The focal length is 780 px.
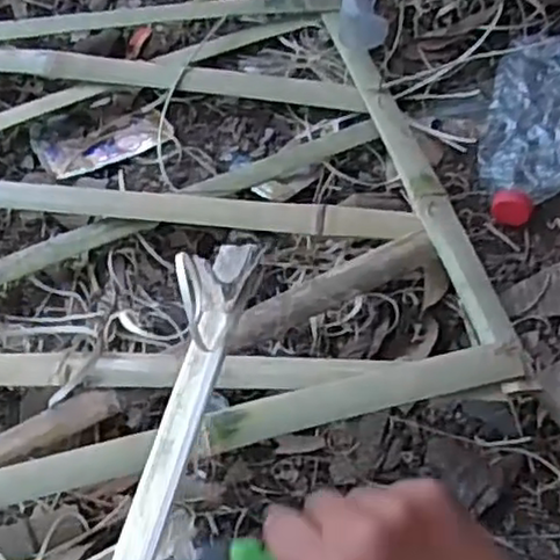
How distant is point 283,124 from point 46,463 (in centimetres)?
39.9

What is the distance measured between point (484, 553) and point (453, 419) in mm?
292

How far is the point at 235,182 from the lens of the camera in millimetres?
728

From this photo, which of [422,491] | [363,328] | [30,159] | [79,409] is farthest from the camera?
[30,159]

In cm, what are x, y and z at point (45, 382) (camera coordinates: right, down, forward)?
(-18.4, 8.0, 60.7)

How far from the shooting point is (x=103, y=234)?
709mm

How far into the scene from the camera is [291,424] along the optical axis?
563 mm

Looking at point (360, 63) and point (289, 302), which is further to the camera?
point (360, 63)

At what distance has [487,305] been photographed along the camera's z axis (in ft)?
1.991

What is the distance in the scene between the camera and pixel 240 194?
72.5 centimetres

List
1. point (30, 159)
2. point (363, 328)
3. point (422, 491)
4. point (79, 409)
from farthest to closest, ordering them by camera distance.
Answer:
1. point (30, 159)
2. point (363, 328)
3. point (79, 409)
4. point (422, 491)

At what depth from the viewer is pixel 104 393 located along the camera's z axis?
1.993 ft

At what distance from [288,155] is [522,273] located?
236mm

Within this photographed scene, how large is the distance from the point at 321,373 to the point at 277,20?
44.3 centimetres

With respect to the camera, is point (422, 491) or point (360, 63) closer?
point (422, 491)

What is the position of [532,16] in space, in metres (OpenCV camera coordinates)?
(0.258, -0.270, 0.822)

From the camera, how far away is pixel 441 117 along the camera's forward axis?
2.565 feet

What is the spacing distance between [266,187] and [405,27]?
251 millimetres

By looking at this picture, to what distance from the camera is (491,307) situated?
605mm

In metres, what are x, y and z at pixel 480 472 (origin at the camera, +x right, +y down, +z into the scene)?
(0.150, 0.144, 0.604)

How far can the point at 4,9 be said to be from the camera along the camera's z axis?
881 mm

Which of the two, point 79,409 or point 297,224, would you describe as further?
point 297,224

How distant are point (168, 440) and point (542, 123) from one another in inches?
20.98
